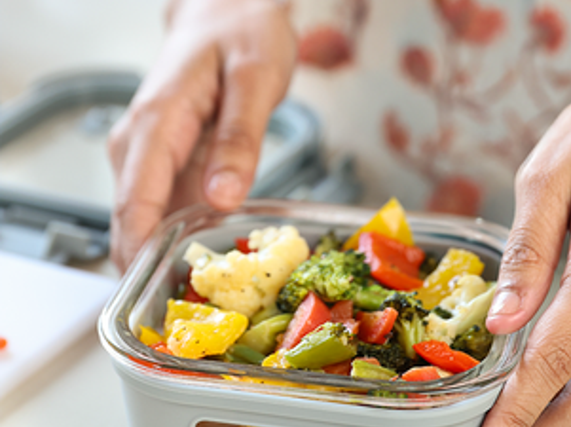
A ruler laid along the yellow bell pepper piece located at (202, 329) would read about 29 millimeters.
At full length, the cauliflower floret located at (247, 270) measures close to 47 millimeters.
The actual distance between the broccoli floret located at (325, 279) and the glass food container located at (300, 408) is close to 68 millimeters.
